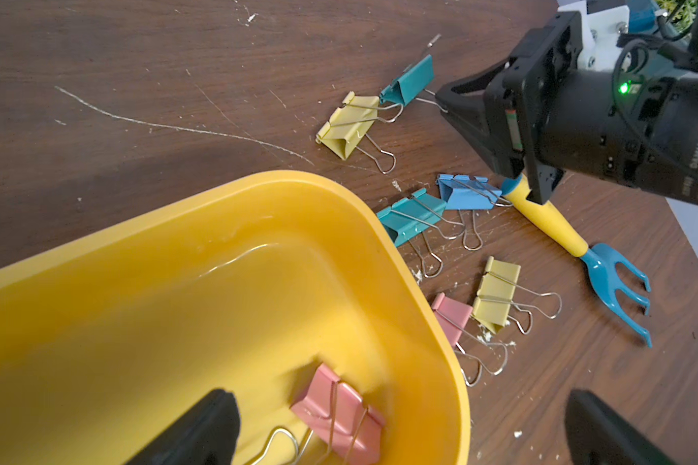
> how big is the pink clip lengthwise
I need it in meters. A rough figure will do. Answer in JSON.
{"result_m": 0.05}
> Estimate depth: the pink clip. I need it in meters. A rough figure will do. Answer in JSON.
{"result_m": 0.18}
